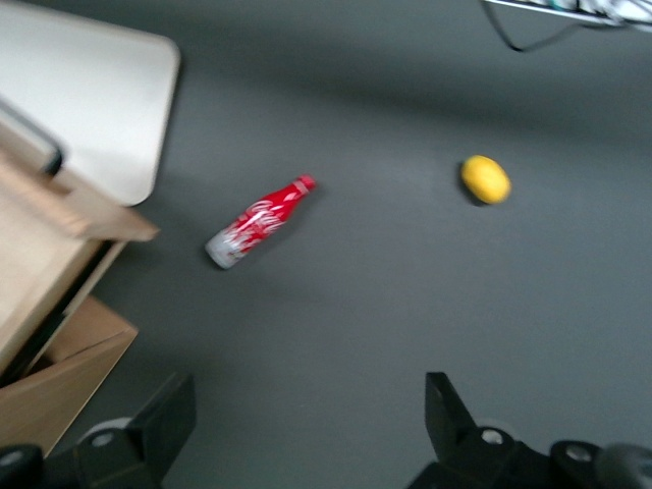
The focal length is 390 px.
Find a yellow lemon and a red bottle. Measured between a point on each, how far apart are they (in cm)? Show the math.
Yellow lemon: at (486, 178), depth ≈ 60.8 cm
Red bottle: at (261, 221), depth ≈ 58.4 cm
Gap across the image ≈ 35.2 cm
Depth gap = 60.8 - 58.4 = 2.4 cm
Straight-line distance = √(gap across the image² + depth gap²) = √(35.2² + 2.4²) = 35.3 cm
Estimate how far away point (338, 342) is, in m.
0.649
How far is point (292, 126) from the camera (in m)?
0.633
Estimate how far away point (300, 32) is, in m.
0.628
